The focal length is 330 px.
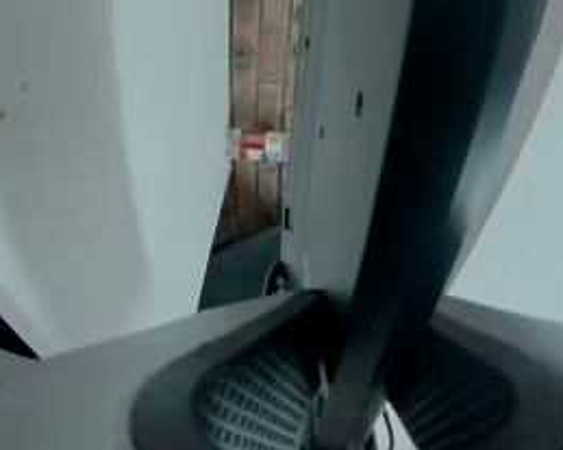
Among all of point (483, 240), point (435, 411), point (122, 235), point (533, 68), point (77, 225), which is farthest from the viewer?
point (483, 240)

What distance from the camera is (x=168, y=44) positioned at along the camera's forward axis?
13.84 inches

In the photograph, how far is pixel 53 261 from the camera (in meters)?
0.225

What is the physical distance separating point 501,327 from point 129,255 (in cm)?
34.9

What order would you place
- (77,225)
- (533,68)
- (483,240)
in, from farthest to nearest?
(483,240) > (533,68) > (77,225)

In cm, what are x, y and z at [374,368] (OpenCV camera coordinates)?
(2.5, 4.1, 9.0)

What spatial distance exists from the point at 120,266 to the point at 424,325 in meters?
0.320

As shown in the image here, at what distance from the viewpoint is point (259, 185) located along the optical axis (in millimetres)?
947

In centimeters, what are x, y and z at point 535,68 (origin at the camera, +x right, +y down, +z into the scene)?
(60.9, -34.9, 57.8)

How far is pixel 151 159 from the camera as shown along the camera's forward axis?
0.369 meters

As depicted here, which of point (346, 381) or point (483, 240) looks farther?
point (483, 240)

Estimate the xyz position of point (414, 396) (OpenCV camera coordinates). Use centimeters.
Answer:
(3.7, 5.3, 9.3)

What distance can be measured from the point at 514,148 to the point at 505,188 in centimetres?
11.0

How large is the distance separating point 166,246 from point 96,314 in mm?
171

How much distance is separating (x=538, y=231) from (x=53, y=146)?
114.9 cm

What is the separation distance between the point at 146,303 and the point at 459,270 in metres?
0.960

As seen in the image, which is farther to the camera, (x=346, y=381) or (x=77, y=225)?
(x=77, y=225)

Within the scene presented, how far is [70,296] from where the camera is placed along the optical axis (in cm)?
25.0

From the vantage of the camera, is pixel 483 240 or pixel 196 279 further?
pixel 483 240

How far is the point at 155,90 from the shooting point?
13.69 inches

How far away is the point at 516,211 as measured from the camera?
804 mm

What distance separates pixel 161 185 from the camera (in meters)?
0.412

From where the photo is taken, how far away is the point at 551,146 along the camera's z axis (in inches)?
25.25
